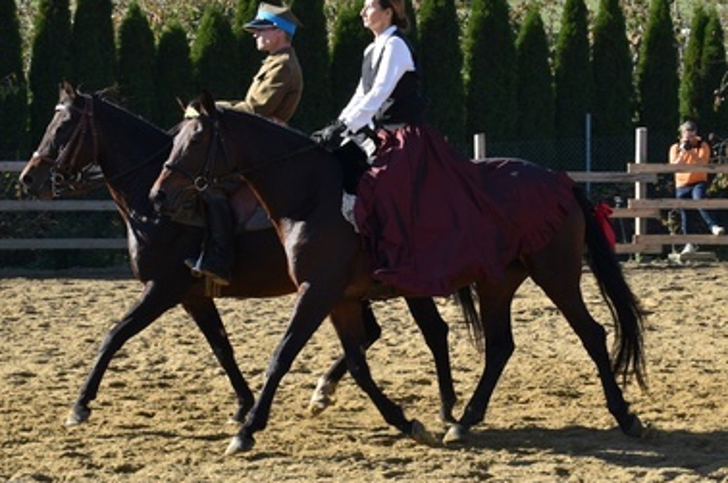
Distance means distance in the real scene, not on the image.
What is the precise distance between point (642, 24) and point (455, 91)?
22.6 feet

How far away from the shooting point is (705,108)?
24070mm

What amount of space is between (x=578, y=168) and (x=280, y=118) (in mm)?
14621

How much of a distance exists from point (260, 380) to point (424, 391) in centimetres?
118

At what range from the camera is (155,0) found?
28.9m

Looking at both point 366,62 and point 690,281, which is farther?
point 690,281

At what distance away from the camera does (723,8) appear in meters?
38.9

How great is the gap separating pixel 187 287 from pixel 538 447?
2135 millimetres

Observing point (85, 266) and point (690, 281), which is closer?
point (690, 281)

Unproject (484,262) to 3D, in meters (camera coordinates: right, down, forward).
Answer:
(0.61, 0.11, 8.57)

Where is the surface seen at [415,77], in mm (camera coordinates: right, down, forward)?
(262, -840, 8716)

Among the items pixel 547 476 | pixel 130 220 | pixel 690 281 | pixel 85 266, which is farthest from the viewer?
pixel 85 266

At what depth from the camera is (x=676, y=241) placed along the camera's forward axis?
19.4 m

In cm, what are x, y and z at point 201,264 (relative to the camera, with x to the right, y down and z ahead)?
(-86, 12, 901)

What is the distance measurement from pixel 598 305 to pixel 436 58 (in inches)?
384

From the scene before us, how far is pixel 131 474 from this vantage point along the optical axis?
791 centimetres

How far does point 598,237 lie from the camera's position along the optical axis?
9197 mm

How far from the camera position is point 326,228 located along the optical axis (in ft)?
27.7

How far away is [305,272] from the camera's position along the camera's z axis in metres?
8.41

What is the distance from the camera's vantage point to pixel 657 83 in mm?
24591

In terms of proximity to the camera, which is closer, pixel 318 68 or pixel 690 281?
pixel 690 281

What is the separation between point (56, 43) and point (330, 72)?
3733 millimetres

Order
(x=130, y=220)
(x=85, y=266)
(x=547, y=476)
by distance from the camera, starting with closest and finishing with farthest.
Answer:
(x=547, y=476), (x=130, y=220), (x=85, y=266)
